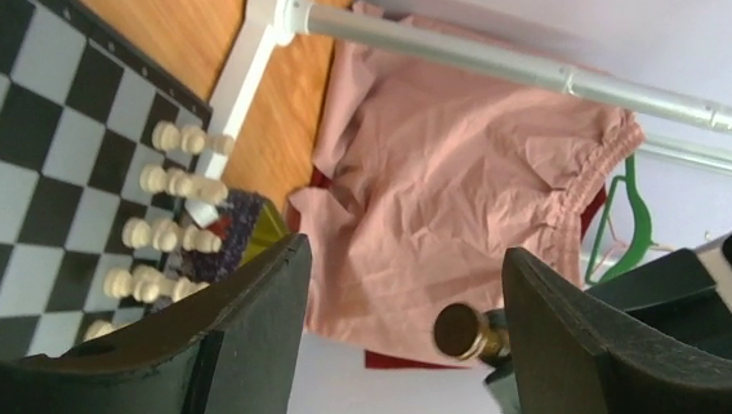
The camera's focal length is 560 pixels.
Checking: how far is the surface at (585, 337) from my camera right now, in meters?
~0.08 m
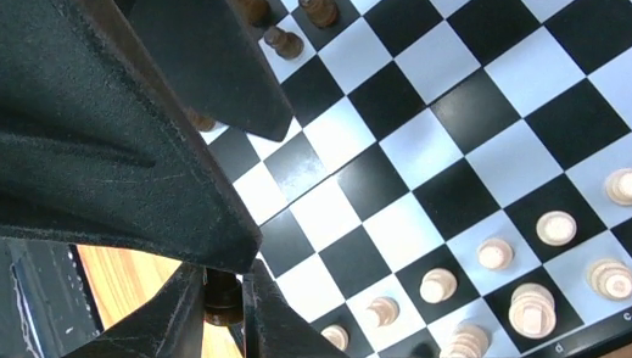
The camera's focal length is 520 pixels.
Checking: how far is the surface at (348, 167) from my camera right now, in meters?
~0.30 m
